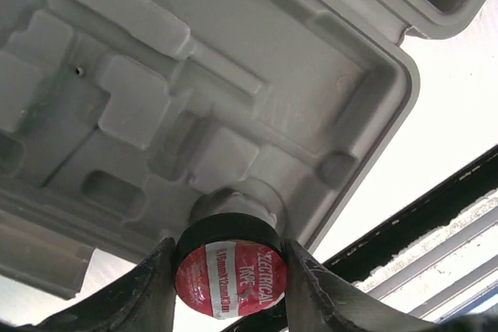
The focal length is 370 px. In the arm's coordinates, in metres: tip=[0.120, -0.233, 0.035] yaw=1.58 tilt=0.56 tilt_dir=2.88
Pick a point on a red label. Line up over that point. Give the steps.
Red label: at (232, 278)
Spot straight below the gripper: (231, 249)
Offset right in the image ≈ -0.002 m
Offset up in the image ≈ -0.003 m
Image right, in the arm's axes = (cos(yaw), sin(yaw)) = (cos(1.58), sin(1.58)) = (-0.009, 1.000)
Image up, in the arm's axes = (-sin(yaw), cos(yaw)) = (-1.000, -0.009)
Move = offset right × image right + offset up × image up = -0.002 × (-0.009, 1.000) + (-0.003) × (-1.000, -0.009) = (0.003, -0.002) m
Goal = tip + move = (0.120, -0.233) + (0.003, -0.002) = (0.123, -0.235) m
Length of the move = √(0.003² + (-0.002)²) = 0.004 m
Lined up already (within 0.02 m)? 0.004 < 0.02, so yes
